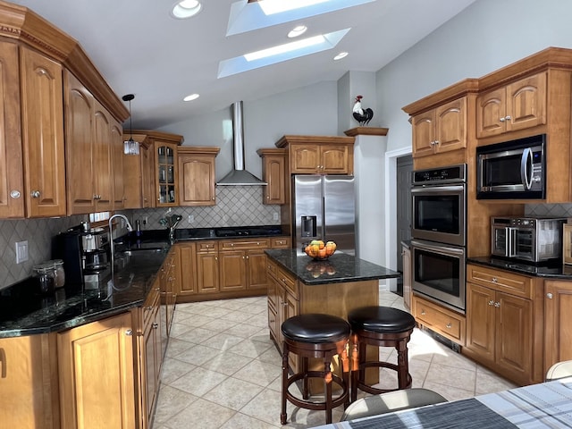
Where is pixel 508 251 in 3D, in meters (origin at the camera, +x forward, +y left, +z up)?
(2.88, -1.81, -0.30)

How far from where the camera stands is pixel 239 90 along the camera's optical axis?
472 cm

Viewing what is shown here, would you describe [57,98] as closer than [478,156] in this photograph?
Yes

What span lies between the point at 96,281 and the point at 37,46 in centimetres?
141

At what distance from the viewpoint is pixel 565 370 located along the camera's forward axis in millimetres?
1197

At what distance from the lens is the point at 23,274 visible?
6.83 feet

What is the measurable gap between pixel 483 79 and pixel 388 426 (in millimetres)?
2947

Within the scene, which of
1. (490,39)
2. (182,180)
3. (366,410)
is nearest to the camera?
(366,410)

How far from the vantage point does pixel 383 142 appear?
5.34 metres

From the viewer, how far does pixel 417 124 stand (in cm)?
364

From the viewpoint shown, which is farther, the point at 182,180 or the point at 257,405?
the point at 182,180

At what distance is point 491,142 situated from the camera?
2936 mm

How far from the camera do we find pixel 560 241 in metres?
2.70

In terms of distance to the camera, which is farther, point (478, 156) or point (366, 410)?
point (478, 156)

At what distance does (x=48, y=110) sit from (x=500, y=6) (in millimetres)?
3983

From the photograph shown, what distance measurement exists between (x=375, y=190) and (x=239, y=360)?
10.8 ft

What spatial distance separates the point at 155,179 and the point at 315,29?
9.38 ft

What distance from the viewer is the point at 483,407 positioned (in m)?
0.94

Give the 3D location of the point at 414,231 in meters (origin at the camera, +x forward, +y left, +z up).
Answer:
(3.72, -1.35, -0.17)

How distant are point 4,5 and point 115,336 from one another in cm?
150

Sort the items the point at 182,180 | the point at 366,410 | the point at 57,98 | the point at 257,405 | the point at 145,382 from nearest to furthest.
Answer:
the point at 366,410 < the point at 57,98 < the point at 145,382 < the point at 257,405 < the point at 182,180

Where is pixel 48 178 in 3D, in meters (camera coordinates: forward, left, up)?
(1.63, 1.09, 0.17)

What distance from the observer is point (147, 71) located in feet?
9.57
